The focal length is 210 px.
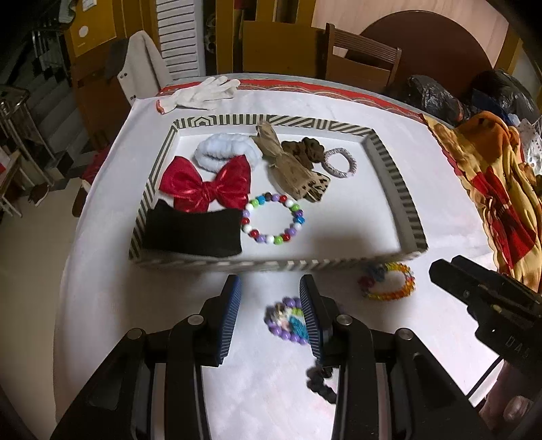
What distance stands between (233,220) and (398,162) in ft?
1.06

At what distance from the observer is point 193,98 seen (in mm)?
350

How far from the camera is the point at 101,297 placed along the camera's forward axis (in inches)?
6.71

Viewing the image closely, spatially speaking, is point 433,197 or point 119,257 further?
point 433,197

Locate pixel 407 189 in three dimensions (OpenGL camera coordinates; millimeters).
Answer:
(184, 51, -235)

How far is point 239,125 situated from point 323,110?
19.7cm

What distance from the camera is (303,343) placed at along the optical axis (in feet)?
0.58

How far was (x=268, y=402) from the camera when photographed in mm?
145

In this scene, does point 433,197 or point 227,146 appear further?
point 433,197

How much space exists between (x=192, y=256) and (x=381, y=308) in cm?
20.8

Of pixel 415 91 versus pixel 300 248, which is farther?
pixel 415 91

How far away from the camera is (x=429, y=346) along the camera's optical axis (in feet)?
0.57

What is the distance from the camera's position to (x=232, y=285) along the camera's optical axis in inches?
4.16

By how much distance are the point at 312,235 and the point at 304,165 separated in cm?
9.4

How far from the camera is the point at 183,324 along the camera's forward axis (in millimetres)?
72

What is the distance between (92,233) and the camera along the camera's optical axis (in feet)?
0.67

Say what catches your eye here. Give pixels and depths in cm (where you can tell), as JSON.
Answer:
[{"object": "multicolour bead bracelet", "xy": [273, 217]}, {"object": "striped-rim tray", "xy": [390, 166], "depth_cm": 26.7}, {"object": "pink ring", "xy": [339, 162]}, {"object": "red bow", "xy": [207, 184], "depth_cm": 22.5}, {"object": "white glove", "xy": [200, 93], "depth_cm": 35.9}, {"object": "orange-rainbow bracelet", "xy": [390, 286]}]

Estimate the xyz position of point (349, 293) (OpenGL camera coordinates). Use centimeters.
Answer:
(8.3, -7.1, -20.4)
